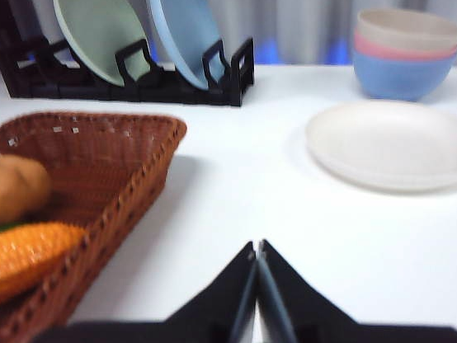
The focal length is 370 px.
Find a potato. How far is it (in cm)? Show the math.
Location: (12, 185)
Edges: (19, 157), (19, 218)
Size in pixels = 218 - 157 = 61 px
Actual size ~ 5.4 cm
Depth = focal length * actual size / size in pixels = 370 * 5.4 / 61 = 32.8 cm
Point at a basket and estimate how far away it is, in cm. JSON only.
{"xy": [145, 176], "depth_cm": 30.9}
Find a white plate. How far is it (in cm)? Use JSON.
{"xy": [398, 143], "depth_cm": 47.0}
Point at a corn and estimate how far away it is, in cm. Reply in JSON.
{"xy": [25, 255], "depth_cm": 25.3}
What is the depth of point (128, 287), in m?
0.295
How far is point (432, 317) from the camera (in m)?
0.263
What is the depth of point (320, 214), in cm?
36.4
